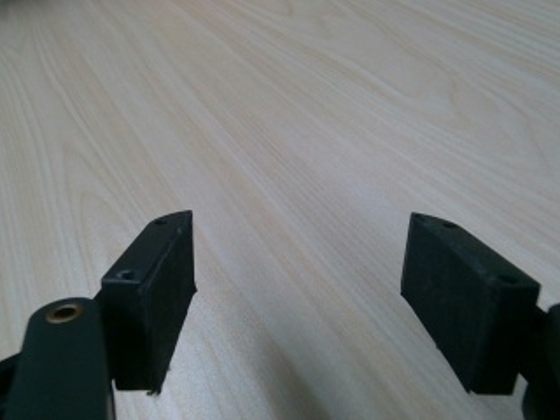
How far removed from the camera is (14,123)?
0.757ft

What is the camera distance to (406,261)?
0.101 m

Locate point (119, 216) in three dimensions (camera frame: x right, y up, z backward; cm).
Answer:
(-7.5, -0.3, -17.6)

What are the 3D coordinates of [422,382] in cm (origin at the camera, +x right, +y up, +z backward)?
(4.4, -5.4, -12.0)

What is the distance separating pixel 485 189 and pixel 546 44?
104 millimetres

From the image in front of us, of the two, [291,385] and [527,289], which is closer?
[527,289]

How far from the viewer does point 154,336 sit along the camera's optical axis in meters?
0.070

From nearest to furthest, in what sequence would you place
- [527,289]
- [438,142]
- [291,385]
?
[527,289] < [291,385] < [438,142]

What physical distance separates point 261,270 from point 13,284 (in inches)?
4.40

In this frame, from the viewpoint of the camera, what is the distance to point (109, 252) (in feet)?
0.539

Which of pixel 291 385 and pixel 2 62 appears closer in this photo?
pixel 291 385

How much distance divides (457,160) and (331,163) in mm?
54

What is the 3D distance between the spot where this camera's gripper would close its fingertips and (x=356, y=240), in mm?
47

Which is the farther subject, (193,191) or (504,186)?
(193,191)

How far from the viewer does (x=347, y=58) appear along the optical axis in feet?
0.713

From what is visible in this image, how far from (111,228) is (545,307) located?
173mm

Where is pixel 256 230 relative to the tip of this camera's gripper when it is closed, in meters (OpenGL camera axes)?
(-0.014, -0.002, -0.048)

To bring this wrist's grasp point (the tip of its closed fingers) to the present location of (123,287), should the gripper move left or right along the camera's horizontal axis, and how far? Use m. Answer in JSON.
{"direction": "left", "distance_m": 0.031}

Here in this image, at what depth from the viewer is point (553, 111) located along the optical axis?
17.5cm

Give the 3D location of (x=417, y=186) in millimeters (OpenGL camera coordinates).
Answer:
(57, 10, -162)

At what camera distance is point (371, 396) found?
120 mm

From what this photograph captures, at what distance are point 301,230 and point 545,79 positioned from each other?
0.460ft

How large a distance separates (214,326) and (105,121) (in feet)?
0.477

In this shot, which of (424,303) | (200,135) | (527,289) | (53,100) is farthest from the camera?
(53,100)

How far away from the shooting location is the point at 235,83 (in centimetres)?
22.0

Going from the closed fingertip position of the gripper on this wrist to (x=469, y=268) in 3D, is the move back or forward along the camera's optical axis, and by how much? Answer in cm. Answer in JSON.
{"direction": "back", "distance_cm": 3.9}

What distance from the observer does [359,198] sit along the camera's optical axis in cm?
16.3
